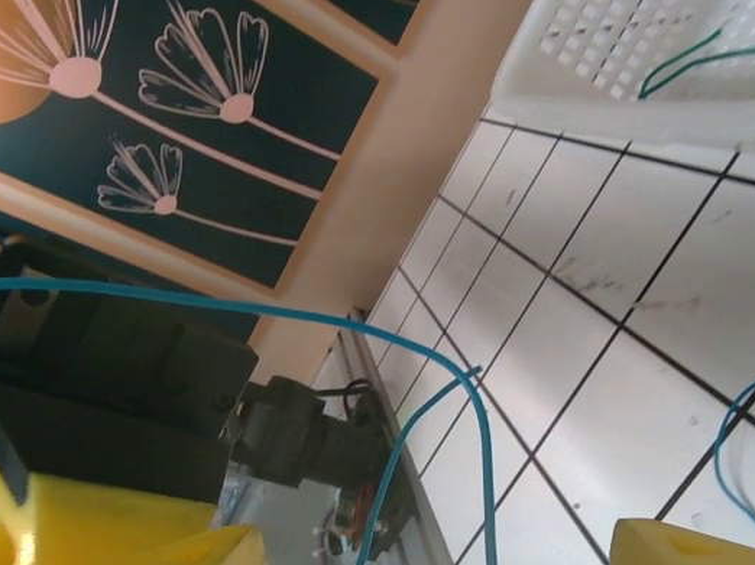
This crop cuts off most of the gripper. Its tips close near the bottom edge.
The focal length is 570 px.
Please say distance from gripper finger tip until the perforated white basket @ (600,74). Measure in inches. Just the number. 14.6
